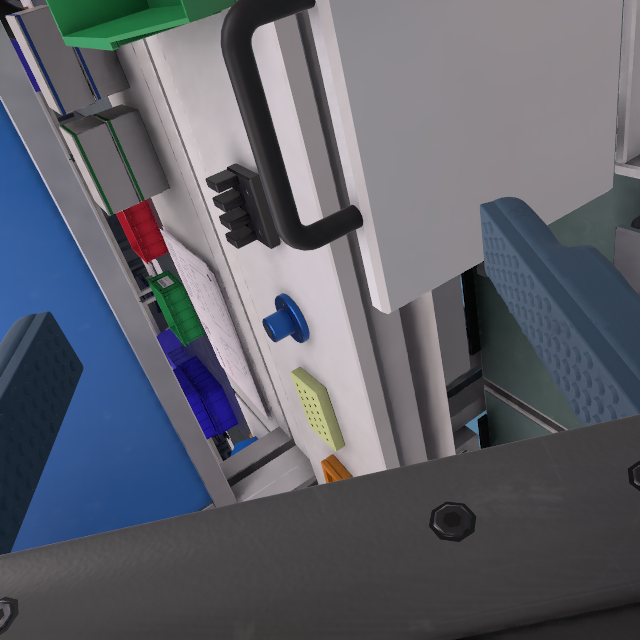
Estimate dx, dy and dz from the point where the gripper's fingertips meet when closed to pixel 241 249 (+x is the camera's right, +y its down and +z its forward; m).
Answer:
(-0.075, -0.071, 0.510)

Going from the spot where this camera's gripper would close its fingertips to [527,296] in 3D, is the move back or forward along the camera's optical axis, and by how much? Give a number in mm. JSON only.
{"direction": "back", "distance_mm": 34}

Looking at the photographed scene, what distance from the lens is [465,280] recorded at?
36.04 inches

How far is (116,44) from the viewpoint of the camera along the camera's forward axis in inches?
15.28

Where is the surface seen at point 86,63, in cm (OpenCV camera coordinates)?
(-27.7, -30.4, 70.0)

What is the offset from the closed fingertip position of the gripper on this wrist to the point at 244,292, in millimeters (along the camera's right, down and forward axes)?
(-82, -27, 591)

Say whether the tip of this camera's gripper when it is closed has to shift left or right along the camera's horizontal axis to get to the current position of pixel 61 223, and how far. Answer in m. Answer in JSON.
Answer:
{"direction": "left", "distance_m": 0.247}

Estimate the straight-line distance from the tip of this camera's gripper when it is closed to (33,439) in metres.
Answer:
0.07

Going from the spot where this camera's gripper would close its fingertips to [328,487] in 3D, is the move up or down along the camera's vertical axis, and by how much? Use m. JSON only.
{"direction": "down", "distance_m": 0.027}

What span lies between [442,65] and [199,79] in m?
0.31

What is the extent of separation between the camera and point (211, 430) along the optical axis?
12.998ft

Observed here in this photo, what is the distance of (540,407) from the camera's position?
3.091 ft

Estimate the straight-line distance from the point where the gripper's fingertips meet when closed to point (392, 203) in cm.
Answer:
15.1

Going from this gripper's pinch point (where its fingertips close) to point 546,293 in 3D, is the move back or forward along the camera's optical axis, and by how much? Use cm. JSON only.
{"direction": "back", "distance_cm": 4.3}

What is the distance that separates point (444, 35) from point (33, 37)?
0.58 m

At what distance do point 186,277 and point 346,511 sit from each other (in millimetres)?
951

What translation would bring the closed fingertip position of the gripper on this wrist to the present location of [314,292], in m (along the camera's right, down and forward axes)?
(0.008, -0.017, 0.380)

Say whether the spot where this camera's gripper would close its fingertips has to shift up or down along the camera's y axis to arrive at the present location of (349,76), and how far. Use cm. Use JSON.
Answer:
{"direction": "up", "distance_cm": 9.5}

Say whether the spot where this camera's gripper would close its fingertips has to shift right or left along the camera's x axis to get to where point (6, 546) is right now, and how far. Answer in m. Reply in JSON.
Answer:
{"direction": "left", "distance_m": 0.047}

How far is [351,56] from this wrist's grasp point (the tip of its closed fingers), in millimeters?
141
